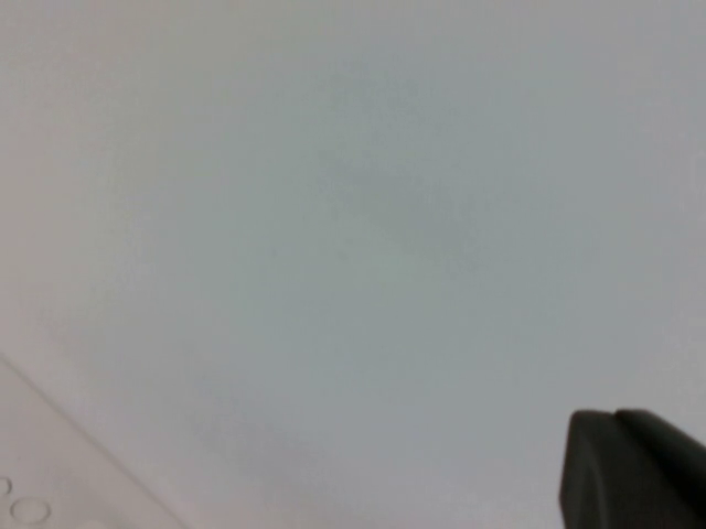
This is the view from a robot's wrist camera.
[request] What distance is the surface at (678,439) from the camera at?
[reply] Looks like 0.100 m.
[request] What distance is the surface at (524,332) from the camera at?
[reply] Looks like 0.351 m.
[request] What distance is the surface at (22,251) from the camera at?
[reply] Looks like 0.494 m.
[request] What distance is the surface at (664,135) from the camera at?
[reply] Looks like 0.303 m.
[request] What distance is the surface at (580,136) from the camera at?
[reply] Looks like 0.318 m.
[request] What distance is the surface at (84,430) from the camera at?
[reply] Looks like 0.507 m.
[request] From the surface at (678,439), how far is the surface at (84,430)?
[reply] approx 0.485 m
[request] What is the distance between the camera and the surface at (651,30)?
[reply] The camera is 0.295 m from the surface at (651,30).
